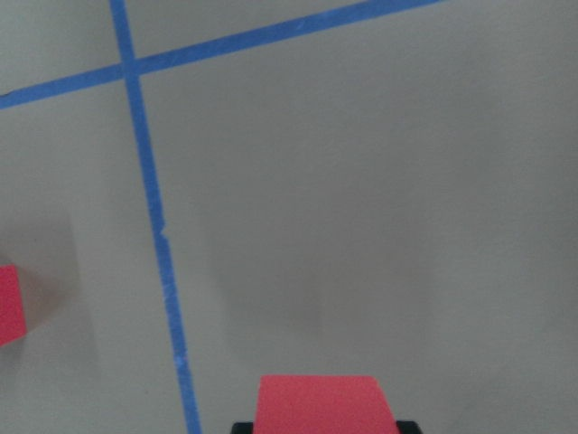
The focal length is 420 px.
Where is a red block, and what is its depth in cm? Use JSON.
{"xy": [13, 325], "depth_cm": 27.8}
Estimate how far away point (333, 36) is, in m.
0.24
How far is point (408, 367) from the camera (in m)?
0.24
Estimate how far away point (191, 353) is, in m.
0.27
